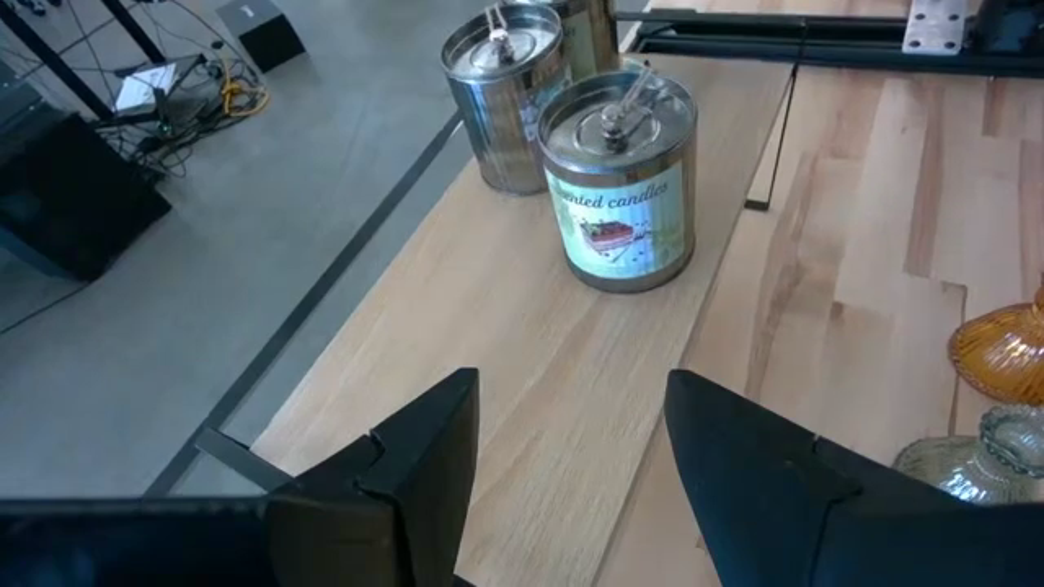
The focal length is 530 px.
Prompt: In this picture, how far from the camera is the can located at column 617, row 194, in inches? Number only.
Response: 9.8

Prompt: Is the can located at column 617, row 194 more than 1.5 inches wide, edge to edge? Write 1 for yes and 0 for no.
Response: 1

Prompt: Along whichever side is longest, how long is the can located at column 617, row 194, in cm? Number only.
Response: 11.7

